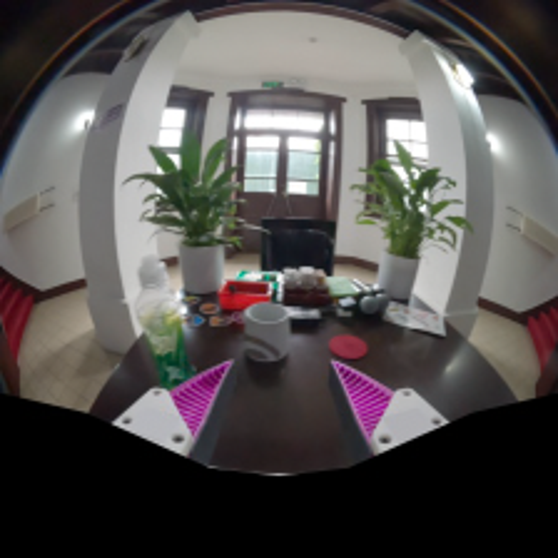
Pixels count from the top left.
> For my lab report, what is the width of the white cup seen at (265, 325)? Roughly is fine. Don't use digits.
three inches
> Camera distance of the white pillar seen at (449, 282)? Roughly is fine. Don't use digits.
thirty-three inches
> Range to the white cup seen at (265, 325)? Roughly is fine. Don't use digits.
thirteen inches
